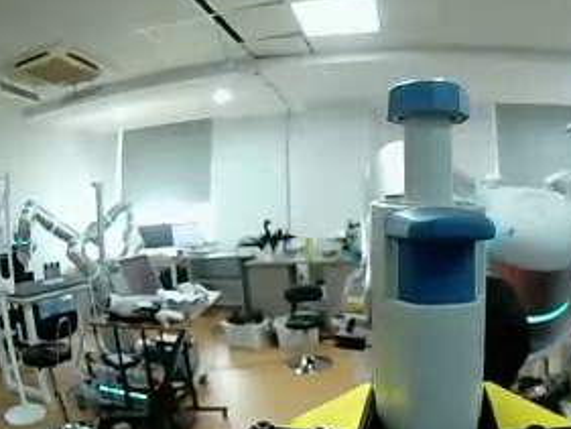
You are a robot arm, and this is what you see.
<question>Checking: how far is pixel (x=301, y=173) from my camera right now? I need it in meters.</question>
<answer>It's about 5.42 m away.</answer>
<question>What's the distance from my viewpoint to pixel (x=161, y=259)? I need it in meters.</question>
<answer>It's roughly 5.49 m from the lens.</answer>
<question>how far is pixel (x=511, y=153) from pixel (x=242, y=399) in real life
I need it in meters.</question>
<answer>Around 4.28 m, point to point.</answer>
